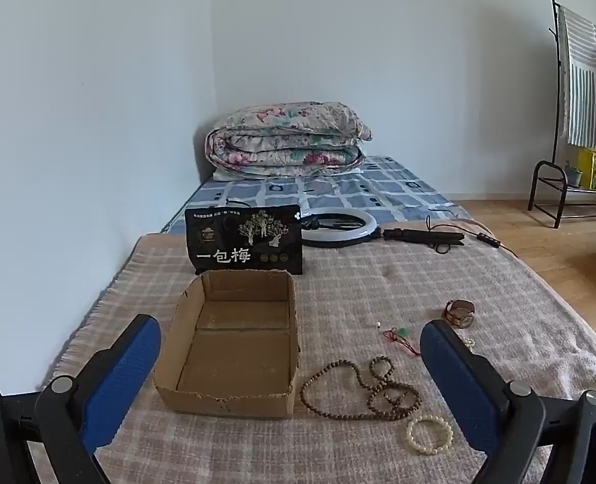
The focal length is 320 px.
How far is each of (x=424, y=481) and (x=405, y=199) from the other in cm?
100.7

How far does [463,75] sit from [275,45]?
123.5 centimetres

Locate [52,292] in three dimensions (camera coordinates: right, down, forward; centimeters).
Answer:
(-42.6, 9.3, 42.2)

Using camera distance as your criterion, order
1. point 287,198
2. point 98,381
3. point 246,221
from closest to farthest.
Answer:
point 98,381 → point 246,221 → point 287,198

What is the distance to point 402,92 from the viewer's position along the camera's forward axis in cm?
171.3

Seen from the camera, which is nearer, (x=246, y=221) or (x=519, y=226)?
(x=246, y=221)

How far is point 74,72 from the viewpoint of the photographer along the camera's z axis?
43.7cm

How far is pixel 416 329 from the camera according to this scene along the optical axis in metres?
0.481

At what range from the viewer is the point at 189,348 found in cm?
45.0

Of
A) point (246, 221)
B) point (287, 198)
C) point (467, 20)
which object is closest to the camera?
point (246, 221)

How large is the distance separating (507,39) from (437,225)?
187.1 centimetres

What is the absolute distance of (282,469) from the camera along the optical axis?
283mm

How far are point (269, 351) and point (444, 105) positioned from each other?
193.6 centimetres

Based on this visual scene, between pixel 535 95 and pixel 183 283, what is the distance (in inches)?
100.93

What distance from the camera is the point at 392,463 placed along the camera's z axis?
28.0cm

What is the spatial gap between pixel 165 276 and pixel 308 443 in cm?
47.5

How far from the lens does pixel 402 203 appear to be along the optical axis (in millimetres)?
1068

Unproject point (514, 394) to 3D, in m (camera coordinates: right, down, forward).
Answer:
(0.060, 0.043, 0.065)

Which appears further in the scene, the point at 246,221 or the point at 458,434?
the point at 246,221

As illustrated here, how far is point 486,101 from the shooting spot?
5.637 feet

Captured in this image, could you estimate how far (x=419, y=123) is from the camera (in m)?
1.799

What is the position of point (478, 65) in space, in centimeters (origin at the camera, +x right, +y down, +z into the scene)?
(122.6, -116.6, 160.9)

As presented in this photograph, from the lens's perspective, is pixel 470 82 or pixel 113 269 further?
pixel 470 82
